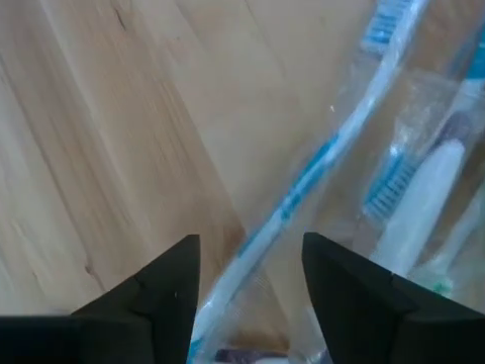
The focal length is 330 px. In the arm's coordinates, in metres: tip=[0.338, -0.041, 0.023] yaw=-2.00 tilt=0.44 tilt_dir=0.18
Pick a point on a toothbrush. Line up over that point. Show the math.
Toothbrush: pixel (399, 24)
Spot straight below the gripper: (268, 230)
Offset right in the image ≈ 0.052 m
Offset up in the image ≈ 0.082 m
Image right, in the arm's axes = (cos(yaw), sin(yaw)) = (cos(-2.00), sin(-2.00)) = (-0.416, -0.909)
Image up, in the arm's axes = (-sin(yaw), cos(yaw)) = (0.909, -0.416)
Move = offset right × image right + offset up × image up = 0.052 × (-0.416, -0.909) + 0.082 × (0.909, -0.416) = (0.053, -0.081) m
Goal = tip + move = (0.338, -0.041) + (0.053, -0.081) = (0.391, -0.122) m
Distance to move = √(0.053² + (-0.081)²) = 0.097 m
Already lined up (within 0.02 m)? 0.097 ≥ 0.02, so no
